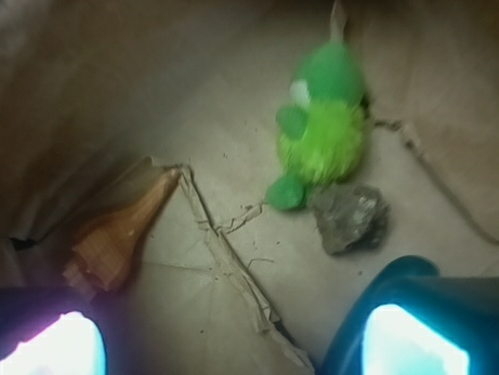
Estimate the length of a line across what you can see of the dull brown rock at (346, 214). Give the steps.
True span ≈ 3.1 cm
Edge pixels: (318, 225), (383, 200)
Span in pixels = √((383 - 318)² + (225 - 200)²) = 70 px
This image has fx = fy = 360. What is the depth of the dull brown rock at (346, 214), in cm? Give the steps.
Distance = focal length × true span / span in pixels = 360 × 3.1 / 70 = 15.9 cm
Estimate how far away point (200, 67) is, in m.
0.205
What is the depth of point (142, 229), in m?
0.194
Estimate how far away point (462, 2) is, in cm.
17.2
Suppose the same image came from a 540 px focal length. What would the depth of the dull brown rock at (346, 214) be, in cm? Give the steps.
Distance = focal length × true span / span in pixels = 540 × 3.1 / 70 = 23.9 cm
